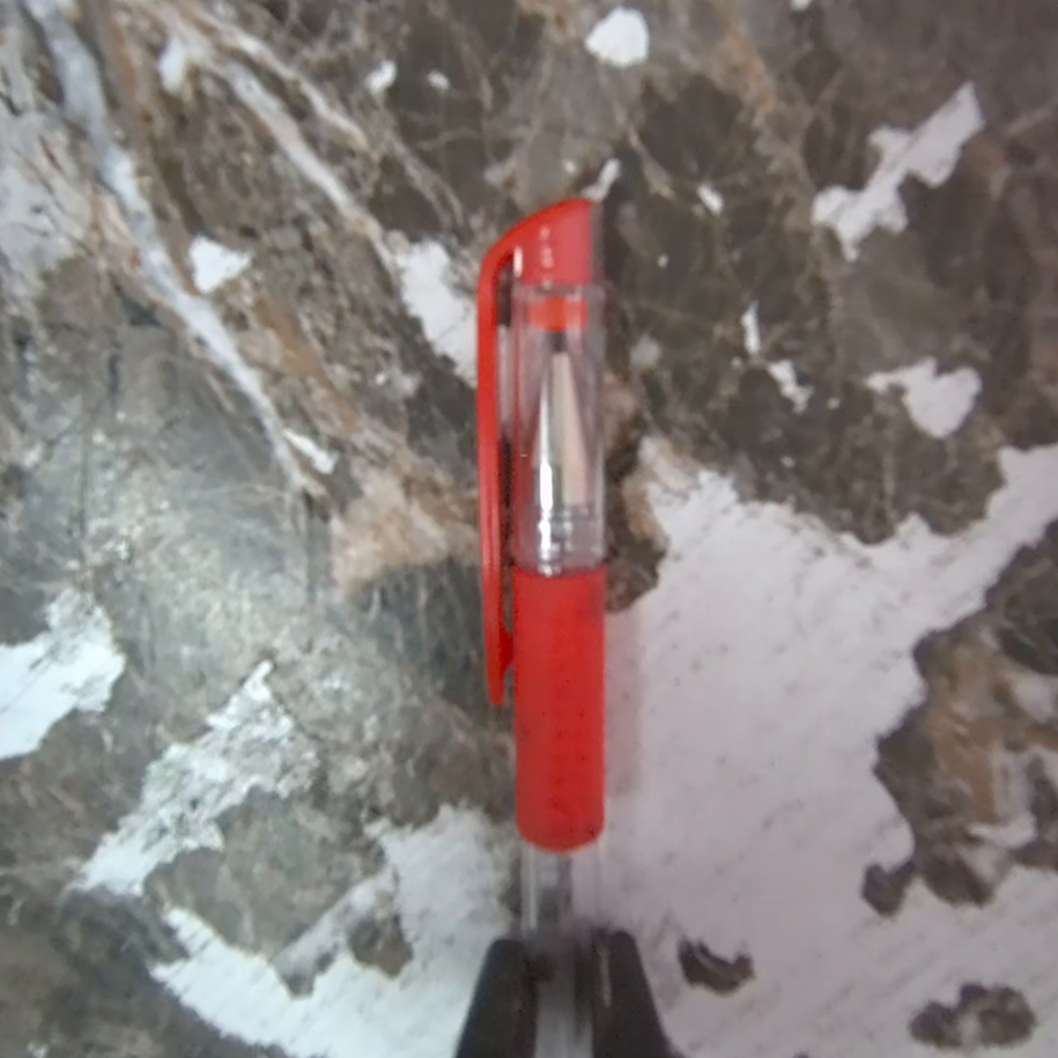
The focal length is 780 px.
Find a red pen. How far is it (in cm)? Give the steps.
Pixel: (539, 333)
Edge pixels: (479, 527), (603, 526)
Apparent size = sqrt((603 - 479)^2 + (527 - 526)^2) = 124 px
Actual size: about 1.4 cm
Depth = focal length * actual size / apparent size = 780 * 1.4 / 124 = 8.8 cm
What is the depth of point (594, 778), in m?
0.09
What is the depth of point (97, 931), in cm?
10.1
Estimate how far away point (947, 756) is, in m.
0.09
